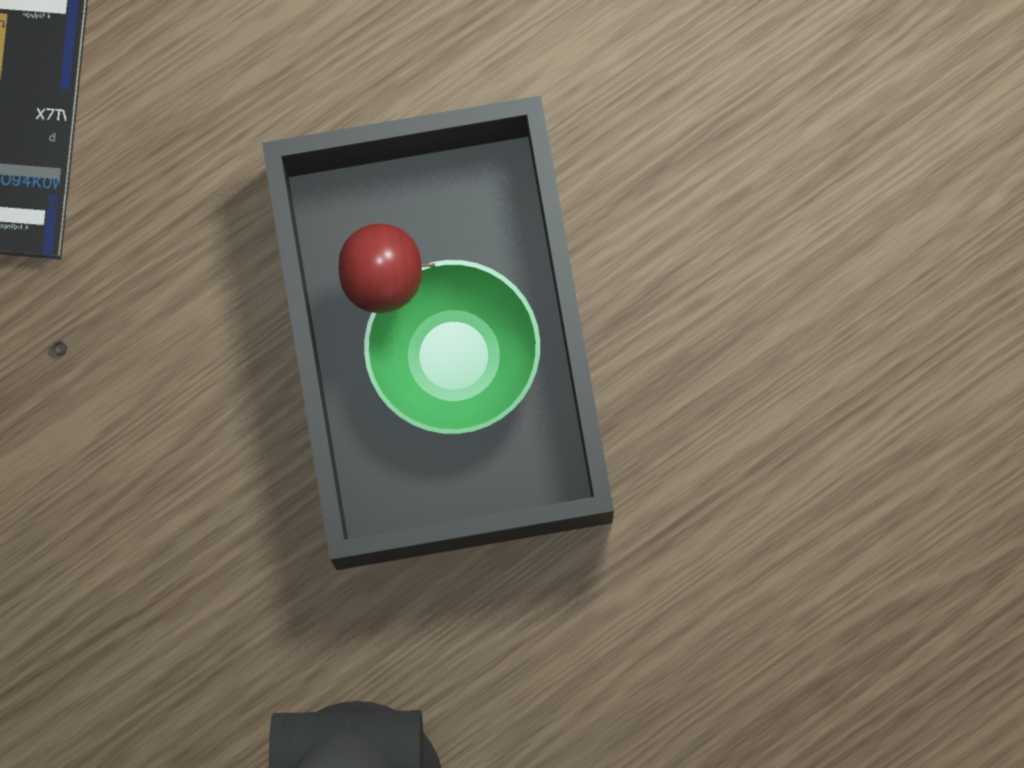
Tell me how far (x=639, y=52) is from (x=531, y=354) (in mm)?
245

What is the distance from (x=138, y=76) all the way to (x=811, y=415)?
21.59 inches

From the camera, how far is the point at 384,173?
264.5 centimetres

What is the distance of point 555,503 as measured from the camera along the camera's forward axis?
8.551 ft

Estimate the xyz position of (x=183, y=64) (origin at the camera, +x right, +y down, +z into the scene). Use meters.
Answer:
(-0.240, -0.233, 2.662)

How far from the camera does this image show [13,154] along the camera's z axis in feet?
8.648

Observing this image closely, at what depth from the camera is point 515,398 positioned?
8.460ft

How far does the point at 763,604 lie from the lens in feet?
8.518

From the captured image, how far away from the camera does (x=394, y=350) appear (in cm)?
261.2

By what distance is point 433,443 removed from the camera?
8.577 feet

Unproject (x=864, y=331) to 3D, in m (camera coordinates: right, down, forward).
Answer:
(0.254, -0.038, 2.625)

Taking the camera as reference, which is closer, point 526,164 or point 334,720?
point 334,720

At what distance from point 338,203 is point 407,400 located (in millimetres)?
157

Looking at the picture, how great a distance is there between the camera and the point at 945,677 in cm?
258.7

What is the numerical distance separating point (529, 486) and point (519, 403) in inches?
2.38

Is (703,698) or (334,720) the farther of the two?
(703,698)
